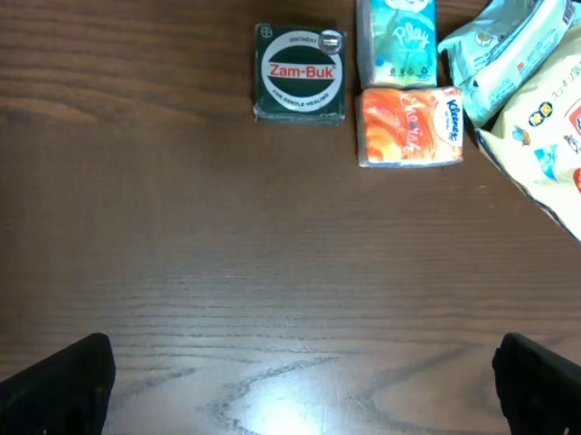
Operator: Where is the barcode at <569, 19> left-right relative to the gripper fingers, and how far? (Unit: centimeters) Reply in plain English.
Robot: Centering the tool tip on the barcode at <569, 19> calls for a sideways translation of 19.2 cm right.
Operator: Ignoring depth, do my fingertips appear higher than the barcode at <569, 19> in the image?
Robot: No.
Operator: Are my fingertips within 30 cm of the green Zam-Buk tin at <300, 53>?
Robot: Yes
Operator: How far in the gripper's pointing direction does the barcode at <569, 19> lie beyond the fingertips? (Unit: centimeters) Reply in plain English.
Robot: The axial distance from the jaws to the barcode at <569, 19> is 24.4 cm.
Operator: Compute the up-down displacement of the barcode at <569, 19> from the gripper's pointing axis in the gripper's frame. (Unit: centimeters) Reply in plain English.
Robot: Aligning the fingers with the barcode at <569, 19>, as seen in the wrist camera, takes a vertical move of 7.8 cm up.
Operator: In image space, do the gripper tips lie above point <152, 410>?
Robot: Yes.
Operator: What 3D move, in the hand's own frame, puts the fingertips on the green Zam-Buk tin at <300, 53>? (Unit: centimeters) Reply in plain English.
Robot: Using the gripper's own axes, the move from the fingertips to the green Zam-Buk tin at <300, 53> is 0.1 cm left, 5.5 cm up and 22.1 cm forward.
